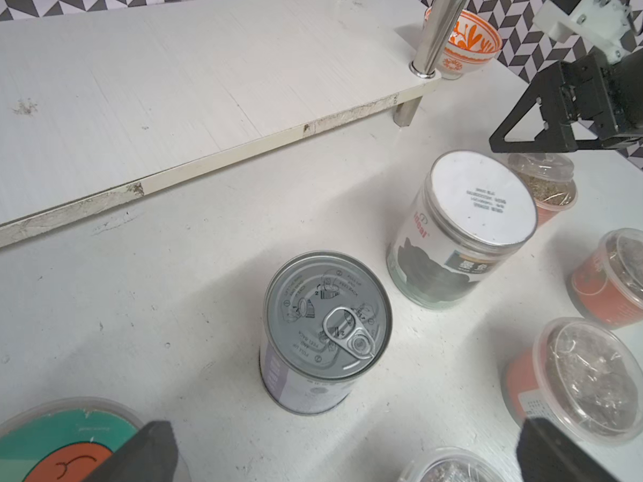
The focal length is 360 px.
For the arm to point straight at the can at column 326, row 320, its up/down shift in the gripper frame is 2.0 inches down.
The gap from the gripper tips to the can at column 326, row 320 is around 4.2 inches.
